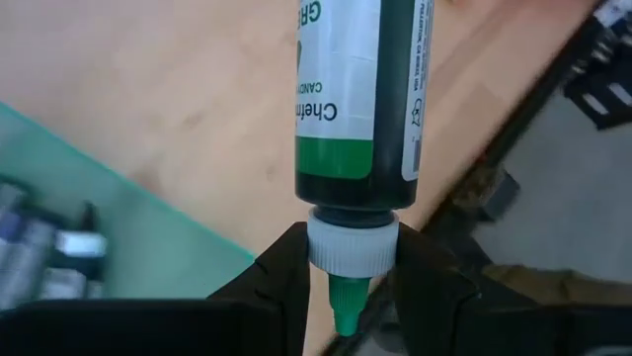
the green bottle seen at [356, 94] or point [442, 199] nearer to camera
the green bottle seen at [356, 94]

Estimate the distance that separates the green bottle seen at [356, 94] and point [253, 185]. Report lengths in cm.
24.3 centimeters

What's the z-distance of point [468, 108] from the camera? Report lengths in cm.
36.2 centimeters

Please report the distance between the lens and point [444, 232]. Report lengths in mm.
325 millimeters

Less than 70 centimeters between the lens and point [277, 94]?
yes

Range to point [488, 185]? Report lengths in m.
0.305 meters

